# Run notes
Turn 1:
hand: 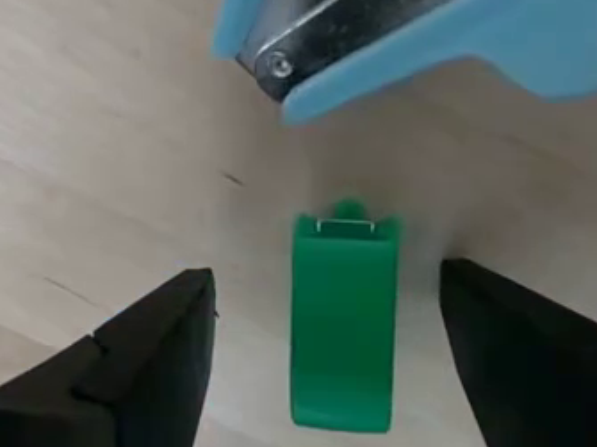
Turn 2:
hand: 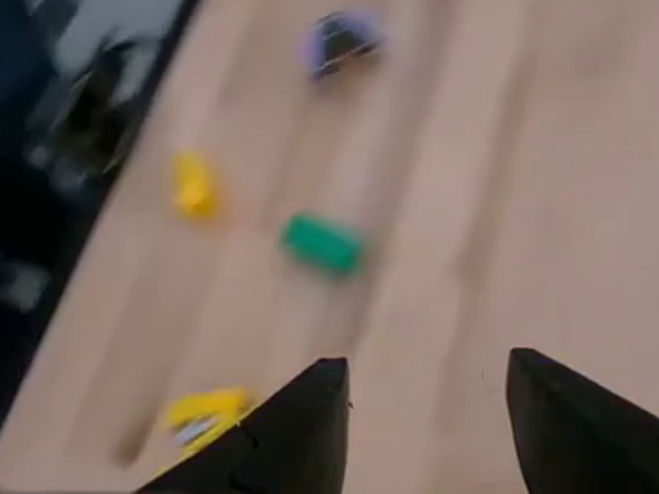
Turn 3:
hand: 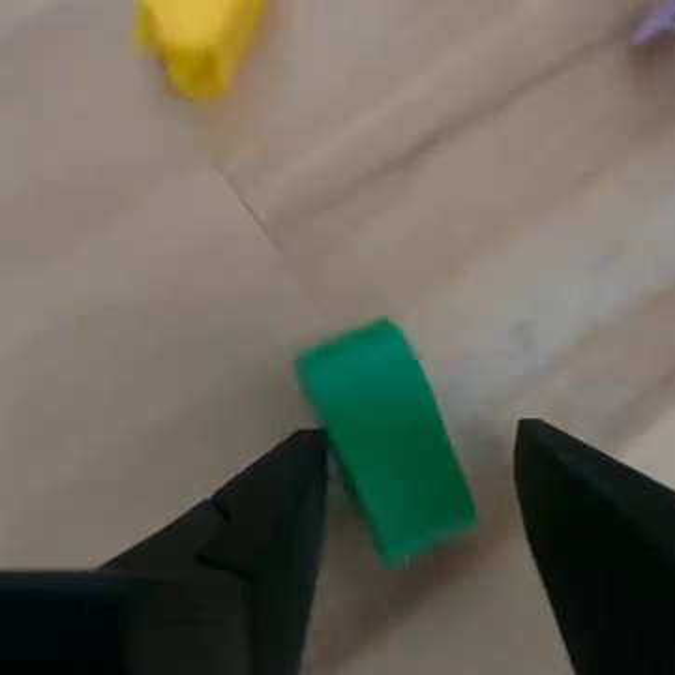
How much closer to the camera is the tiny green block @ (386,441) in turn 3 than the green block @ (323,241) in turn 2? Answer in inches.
7.4 inches
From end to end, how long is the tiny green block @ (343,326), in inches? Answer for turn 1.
About 1.5 inches
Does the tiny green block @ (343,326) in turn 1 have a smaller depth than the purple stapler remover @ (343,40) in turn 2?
Yes
